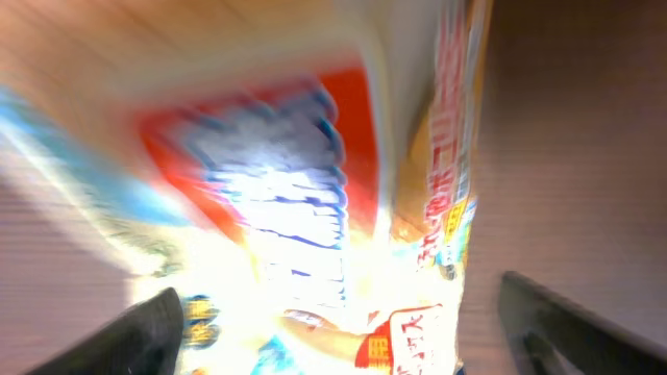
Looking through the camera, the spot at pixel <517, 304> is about 78 mm away.
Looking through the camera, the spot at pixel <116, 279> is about 144 mm away.
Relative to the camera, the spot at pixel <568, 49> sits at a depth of 105 mm.
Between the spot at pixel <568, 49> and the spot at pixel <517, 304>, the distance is 81 mm.
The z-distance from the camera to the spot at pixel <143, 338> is 69 mm.
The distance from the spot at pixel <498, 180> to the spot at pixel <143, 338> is 123 mm.
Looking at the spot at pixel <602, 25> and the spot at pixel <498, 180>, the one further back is the spot at pixel <498, 180>.
